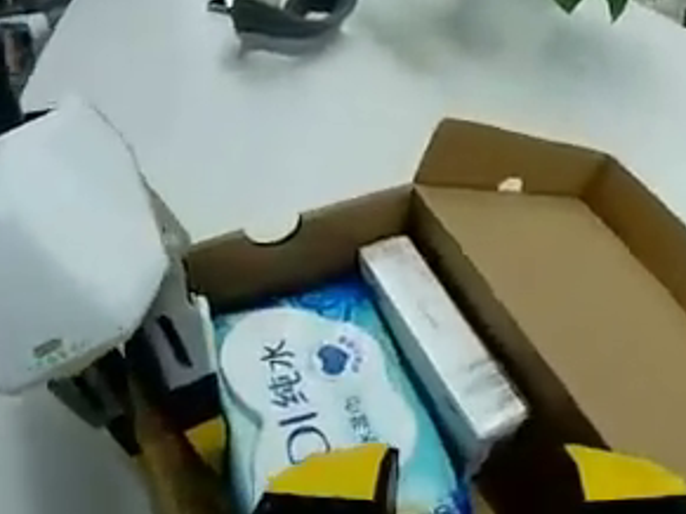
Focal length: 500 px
the point at 248,168 distance from viewpoint (centimeters) ... 41.3
camera depth of the point at 274,123 (centimeters) ... 46.2
est. distance the point at 300,246 to the point at 210,286 (centimeters) ... 5.0
distance between the point at 248,168 and the point at 234,55 (centimeters) ... 24.5
